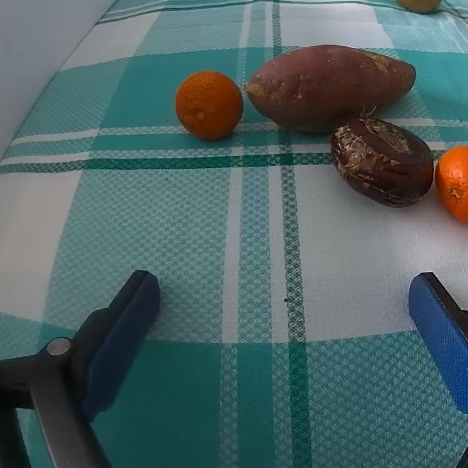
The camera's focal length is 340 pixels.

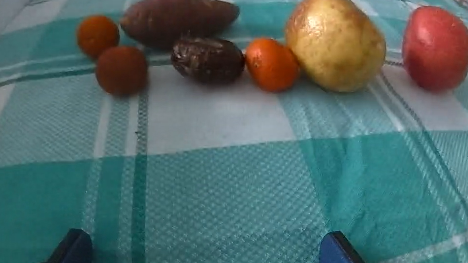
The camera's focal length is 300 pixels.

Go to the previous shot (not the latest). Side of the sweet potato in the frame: right.
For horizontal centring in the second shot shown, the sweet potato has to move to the right.
